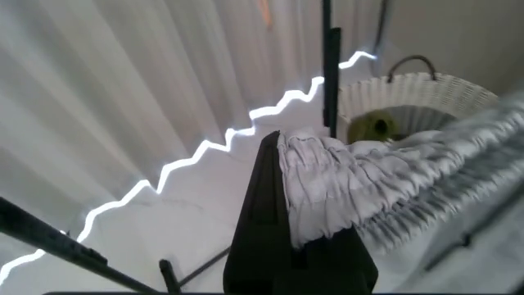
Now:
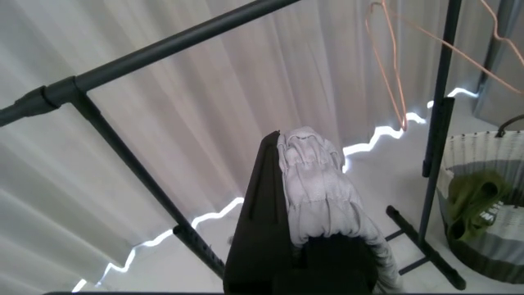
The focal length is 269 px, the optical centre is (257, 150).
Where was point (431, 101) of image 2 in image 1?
hidden
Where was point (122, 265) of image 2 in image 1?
out of view
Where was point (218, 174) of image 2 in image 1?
[109, 152]
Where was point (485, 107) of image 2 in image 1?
[381, 68]
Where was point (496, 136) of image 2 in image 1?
[387, 82]
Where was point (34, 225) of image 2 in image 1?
out of view
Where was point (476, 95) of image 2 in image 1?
[374, 57]
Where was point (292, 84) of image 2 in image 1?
[186, 40]
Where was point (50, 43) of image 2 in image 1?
out of view
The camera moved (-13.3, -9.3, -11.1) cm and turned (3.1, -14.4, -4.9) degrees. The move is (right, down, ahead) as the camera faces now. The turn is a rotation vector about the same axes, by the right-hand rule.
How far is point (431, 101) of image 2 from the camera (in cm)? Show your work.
Same point in image 1: hidden, so can't triangulate
Depth by eye ≈ 159.9 cm
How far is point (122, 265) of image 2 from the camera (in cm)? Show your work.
Same point in image 1: out of view, so can't triangulate
Depth by eye ≈ 149.0 cm
